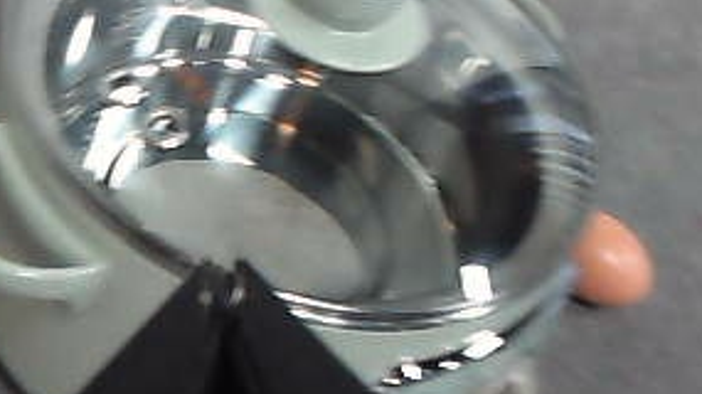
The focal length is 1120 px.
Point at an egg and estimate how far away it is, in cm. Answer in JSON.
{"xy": [612, 259], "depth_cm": 54.9}
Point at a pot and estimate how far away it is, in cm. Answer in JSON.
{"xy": [35, 316], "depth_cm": 38.8}
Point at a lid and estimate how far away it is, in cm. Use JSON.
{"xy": [306, 94], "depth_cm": 52.9}
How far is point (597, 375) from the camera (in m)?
0.534
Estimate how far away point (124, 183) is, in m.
0.529
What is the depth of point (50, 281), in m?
0.348
